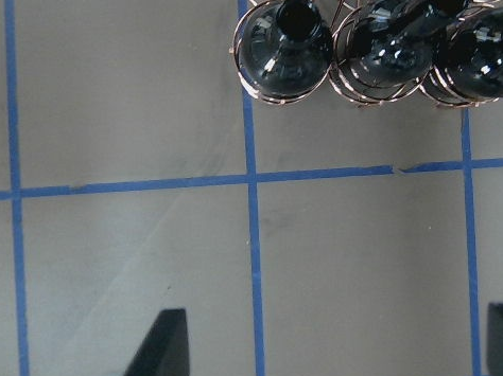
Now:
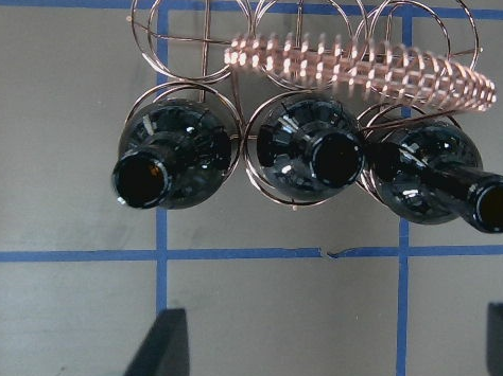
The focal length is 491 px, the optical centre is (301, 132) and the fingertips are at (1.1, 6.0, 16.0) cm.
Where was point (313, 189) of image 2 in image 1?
[403, 67]
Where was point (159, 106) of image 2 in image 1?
[269, 8]
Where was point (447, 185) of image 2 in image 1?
out of view
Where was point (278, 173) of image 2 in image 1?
[375, 57]
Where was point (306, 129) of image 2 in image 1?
[397, 10]
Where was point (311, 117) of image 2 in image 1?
[398, 2]
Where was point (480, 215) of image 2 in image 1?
out of view
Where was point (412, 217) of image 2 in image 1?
[488, 91]
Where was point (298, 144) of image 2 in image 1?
[395, 23]
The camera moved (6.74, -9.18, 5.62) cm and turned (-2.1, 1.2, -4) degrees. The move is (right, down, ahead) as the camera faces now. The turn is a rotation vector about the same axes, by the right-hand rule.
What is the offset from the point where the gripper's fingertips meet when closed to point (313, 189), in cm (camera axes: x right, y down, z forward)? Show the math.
In image 1: (403, 67)
Lens distortion: small
Corrected for the turn = (403, 67) rotated by (2.1, -1.2, 4) degrees = (398, 56)
Shift in y = 56 − 189 = -133 px
Pixels from centre = 56 − 132 = -76 px
Depth = (focal length × move down − pixels from centre × move ahead) ÷ shift = (491 × (-9.18) − (-76) × 5.62) ÷ (-133) = (-4507.38 − (-427.12)) ÷ (-133) = -4080.26 ÷ (-133) = 30.7 cm
Right of the camera = (x − centre x) × depth ÷ focal length = (313 − 301) × 30.7 ÷ 491 = 0.8 cm
Down from the camera = (y − centre y) × depth ÷ focal length = (189 − 132) × 30.7 ÷ 491 = 3.6 cm
Offset = (right, down, depth) − fingertips = (0.8, 3.6, 30.7) − (1.1, 6.0, 16.0) = (-0.3, -2.4, 14.7) cm
Between the fingers? no
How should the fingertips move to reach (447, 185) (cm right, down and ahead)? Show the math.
In image 1: out of view, so can't triangulate
Depth by eye ≈ 26.3 cm
Right of the camera = (x − centre x) × depth ÷ focal length = (447 − 301) × 26.3 ÷ 491 = 7.8 cm
Down from the camera = (y − centre y) × depth ÷ focal length = (185 − 132) × 26.3 ÷ 491 = 2.8 cm
Offset = (right, down, depth) − fingertips = (7.8, 2.8, 26.3) − (1.1, 6.0, 16.0) = (6.7, -3.2, 10.3) cm
Between the fingers? no
